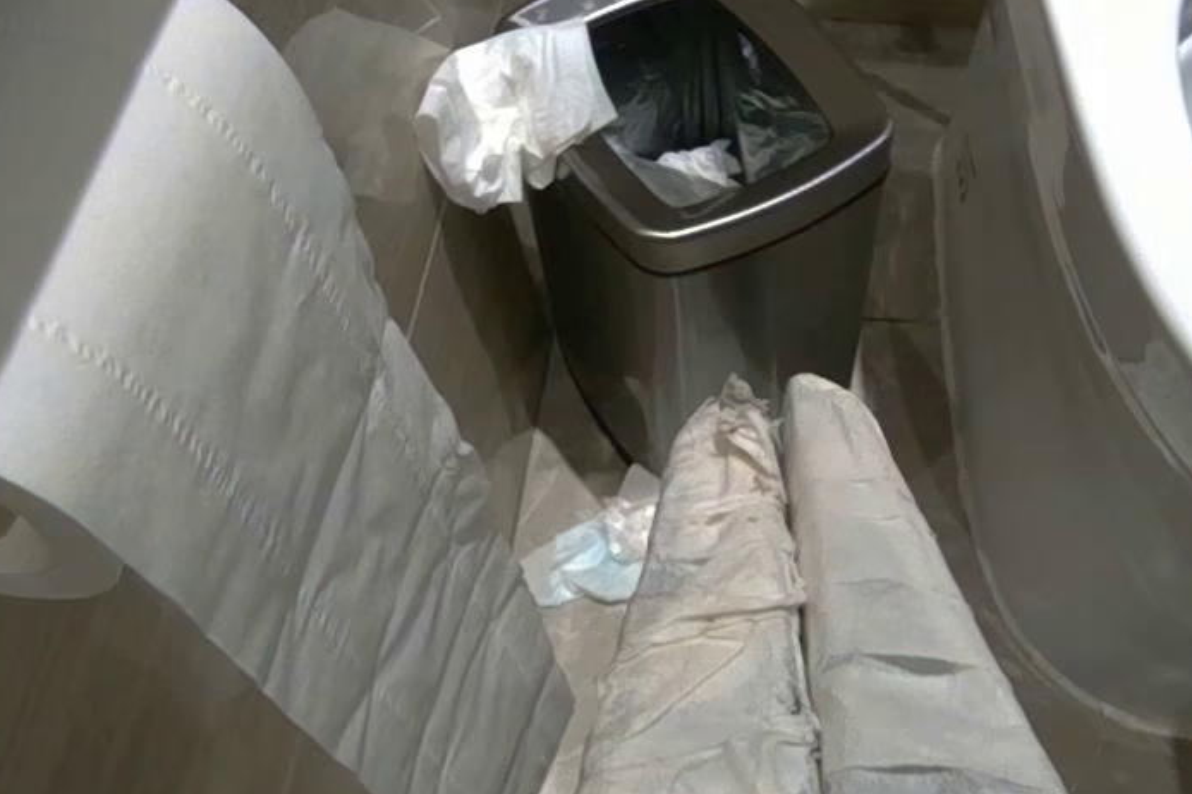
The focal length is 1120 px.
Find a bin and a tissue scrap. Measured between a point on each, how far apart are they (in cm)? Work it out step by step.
Bin: pixel (708, 272), depth ≈ 63.5 cm
Tissue scrap: pixel (517, 103), depth ≈ 64.4 cm
Difference in the image plane ≈ 14.8 cm
Depth difference = 64.4 - 63.5 = 0.9 cm
Straight-line distance = √(difference in the image plane² + depth difference²) = √(14.8² + 0.9²) = 14.8 cm
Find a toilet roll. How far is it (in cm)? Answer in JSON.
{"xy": [67, 318], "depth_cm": 17.6}
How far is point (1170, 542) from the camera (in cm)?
48.2
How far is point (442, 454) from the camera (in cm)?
31.9
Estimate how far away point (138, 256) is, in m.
0.188
